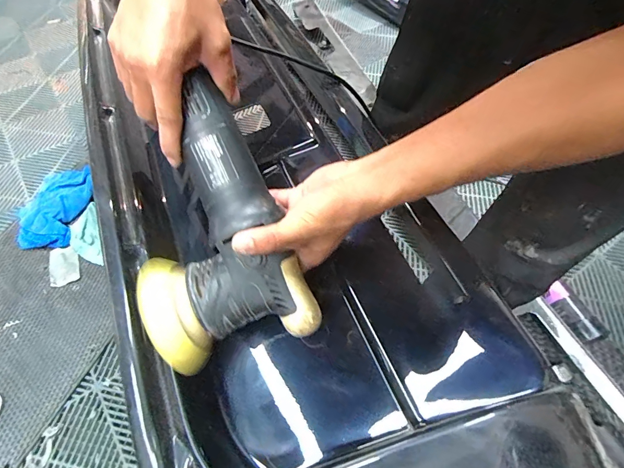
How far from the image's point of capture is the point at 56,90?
4.008ft

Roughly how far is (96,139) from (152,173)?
82mm

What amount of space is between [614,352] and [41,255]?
1338 mm

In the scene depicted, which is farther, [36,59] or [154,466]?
[36,59]

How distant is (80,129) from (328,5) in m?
1.249

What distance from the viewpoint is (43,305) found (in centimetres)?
79.5

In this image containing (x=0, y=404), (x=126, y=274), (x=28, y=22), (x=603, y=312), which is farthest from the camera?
(x=28, y=22)

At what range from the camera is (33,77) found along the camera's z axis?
122.8 cm

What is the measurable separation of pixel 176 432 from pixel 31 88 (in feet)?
4.615

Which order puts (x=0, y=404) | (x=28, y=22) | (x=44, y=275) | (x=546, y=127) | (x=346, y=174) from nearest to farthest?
1. (x=546, y=127)
2. (x=346, y=174)
3. (x=0, y=404)
4. (x=44, y=275)
5. (x=28, y=22)

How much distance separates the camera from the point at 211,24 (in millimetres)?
301

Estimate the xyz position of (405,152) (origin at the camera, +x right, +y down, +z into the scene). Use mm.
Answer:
(74, -66, 313)

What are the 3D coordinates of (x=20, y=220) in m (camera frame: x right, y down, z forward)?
(-0.749, -0.035, 0.886)

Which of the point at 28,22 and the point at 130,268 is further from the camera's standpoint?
the point at 28,22

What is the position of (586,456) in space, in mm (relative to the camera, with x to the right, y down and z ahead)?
(210, 172, 312)

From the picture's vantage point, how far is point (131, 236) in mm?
399

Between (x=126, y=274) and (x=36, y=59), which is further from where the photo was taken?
(x=36, y=59)

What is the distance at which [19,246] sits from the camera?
34.50 inches

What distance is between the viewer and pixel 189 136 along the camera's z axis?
1.059 ft

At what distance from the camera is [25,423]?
26.21 inches

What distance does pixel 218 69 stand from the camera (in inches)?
12.63

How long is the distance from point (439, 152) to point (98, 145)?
0.415 metres

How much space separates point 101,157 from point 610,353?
1.065m
